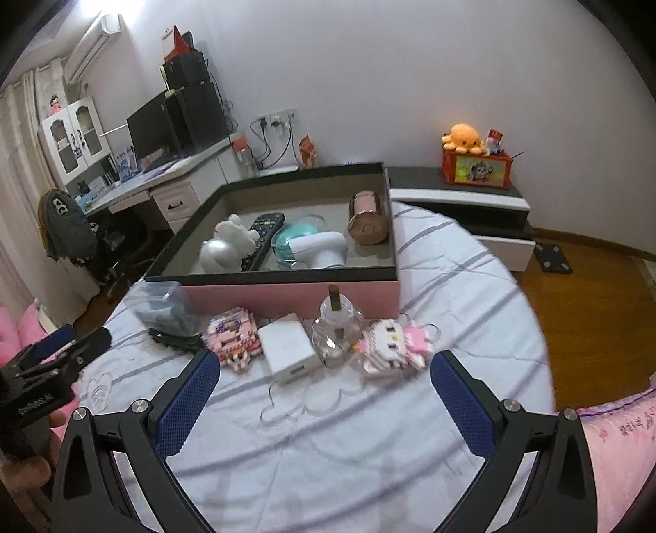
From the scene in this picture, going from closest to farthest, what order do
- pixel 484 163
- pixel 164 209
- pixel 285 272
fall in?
pixel 285 272
pixel 484 163
pixel 164 209

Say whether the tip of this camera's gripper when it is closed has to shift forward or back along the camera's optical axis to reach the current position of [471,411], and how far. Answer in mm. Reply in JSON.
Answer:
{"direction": "back", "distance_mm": 62}

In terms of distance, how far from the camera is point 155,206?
6.064 feet

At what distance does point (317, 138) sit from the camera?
1.21m

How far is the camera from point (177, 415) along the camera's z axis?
67 mm

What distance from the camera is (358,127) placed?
1110mm

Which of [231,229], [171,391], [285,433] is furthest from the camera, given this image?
[231,229]

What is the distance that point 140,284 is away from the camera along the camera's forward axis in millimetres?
238

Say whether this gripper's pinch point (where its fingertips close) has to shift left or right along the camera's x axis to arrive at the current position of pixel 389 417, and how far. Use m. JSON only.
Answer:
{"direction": "right", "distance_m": 0.046}

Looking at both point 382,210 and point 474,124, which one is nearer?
point 382,210

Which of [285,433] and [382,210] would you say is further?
[382,210]

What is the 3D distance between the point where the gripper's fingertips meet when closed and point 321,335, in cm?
7.2

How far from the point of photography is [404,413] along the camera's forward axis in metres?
0.15

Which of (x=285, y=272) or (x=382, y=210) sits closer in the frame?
(x=285, y=272)

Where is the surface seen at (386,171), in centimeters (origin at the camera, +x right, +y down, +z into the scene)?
(8.5, -14.8, 31.2)

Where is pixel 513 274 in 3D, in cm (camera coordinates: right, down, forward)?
(97.8, -3.1, 102.8)

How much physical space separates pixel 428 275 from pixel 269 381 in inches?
7.07

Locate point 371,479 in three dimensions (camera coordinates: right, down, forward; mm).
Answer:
(31, 129, 125)

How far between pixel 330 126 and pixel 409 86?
467mm

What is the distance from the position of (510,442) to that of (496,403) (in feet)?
0.06

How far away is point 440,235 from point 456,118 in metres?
1.11

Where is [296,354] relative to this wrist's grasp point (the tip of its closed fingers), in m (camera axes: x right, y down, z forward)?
(-0.022, 0.020, 0.058)

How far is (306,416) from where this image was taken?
0.551 ft

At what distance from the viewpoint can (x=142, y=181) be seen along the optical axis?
1072mm

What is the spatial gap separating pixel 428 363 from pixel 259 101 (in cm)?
144.9

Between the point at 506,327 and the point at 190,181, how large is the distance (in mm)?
1195

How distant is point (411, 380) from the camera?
0.561 feet
